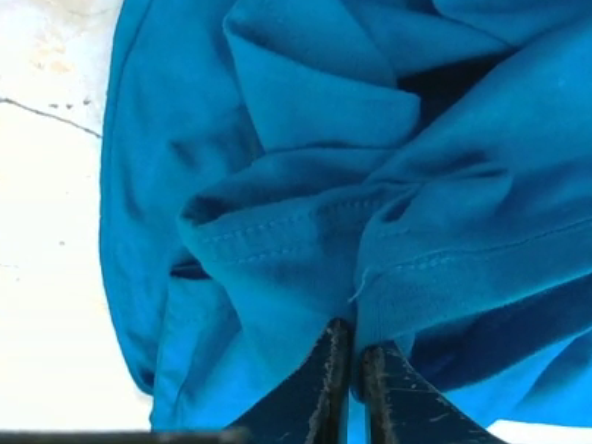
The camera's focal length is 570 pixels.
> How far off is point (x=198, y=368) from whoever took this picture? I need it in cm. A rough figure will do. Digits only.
19
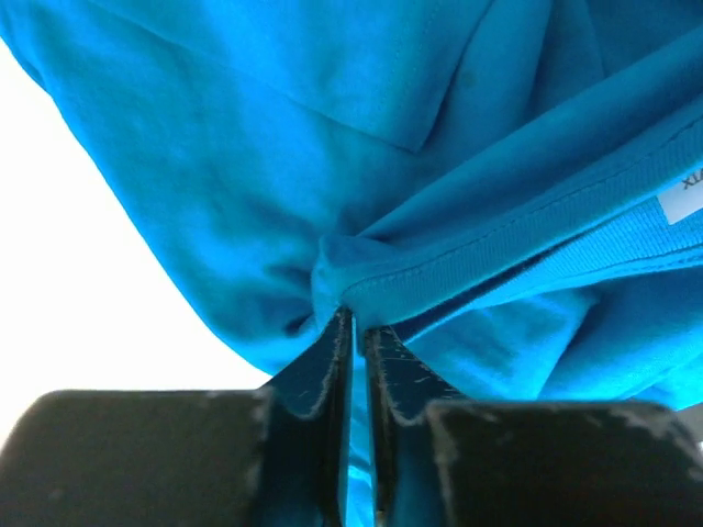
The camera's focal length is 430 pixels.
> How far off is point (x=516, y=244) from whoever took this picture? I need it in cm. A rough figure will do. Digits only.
11
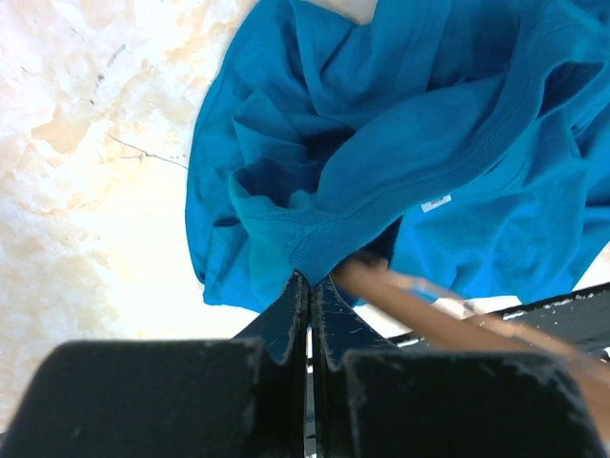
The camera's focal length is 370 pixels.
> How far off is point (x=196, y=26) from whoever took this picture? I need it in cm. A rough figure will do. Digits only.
25
